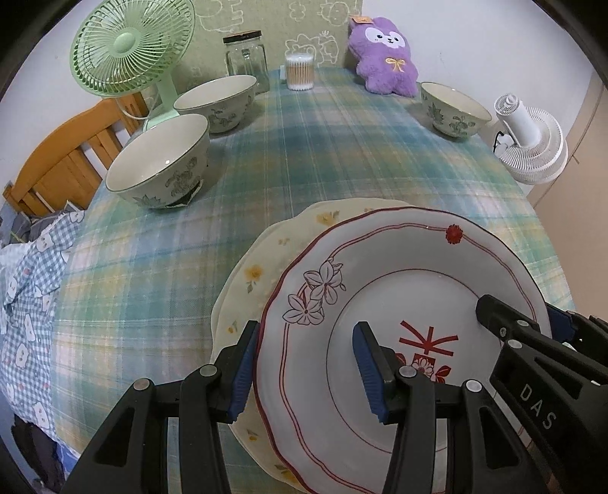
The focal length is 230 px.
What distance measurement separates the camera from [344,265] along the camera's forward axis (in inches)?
5.05

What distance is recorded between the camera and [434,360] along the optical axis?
113mm

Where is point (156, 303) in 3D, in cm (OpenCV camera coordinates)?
(-13.3, 3.4, 17.6)

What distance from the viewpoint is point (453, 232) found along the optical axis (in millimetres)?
126

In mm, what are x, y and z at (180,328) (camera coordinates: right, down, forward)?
(-103, 51, 166)

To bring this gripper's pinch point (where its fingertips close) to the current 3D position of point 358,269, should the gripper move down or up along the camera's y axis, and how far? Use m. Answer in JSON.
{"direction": "up", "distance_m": 0.032}

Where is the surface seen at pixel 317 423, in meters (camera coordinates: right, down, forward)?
(0.005, 0.071, 0.087)

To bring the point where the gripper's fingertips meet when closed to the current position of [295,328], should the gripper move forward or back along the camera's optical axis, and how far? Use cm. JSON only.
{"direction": "back", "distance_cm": 2.0}

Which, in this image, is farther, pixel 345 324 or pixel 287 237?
pixel 287 237

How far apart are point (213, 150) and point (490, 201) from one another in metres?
0.373

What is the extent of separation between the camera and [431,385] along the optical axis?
6.4cm

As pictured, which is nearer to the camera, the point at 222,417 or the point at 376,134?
the point at 222,417

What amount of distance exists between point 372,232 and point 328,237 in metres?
0.027

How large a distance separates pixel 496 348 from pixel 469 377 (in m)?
0.026

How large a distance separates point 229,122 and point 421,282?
295mm

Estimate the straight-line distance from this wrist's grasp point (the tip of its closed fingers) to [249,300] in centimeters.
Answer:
3.6

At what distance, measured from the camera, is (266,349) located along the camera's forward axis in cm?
10.0

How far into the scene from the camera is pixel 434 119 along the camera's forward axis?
26.1 cm

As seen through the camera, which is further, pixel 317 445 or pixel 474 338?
pixel 474 338

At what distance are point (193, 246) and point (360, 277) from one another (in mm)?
155

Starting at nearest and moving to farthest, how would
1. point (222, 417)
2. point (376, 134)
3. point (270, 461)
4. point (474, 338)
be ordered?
1. point (222, 417)
2. point (270, 461)
3. point (474, 338)
4. point (376, 134)

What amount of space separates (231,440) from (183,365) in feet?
0.224

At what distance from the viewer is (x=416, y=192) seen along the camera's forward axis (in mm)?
224

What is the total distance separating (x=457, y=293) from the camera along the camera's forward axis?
0.126 metres

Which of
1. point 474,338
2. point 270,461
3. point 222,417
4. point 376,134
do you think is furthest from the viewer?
point 376,134

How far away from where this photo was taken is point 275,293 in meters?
0.115

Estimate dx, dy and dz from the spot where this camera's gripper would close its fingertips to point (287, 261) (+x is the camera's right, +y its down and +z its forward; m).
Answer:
(-0.011, -0.037, 0.013)
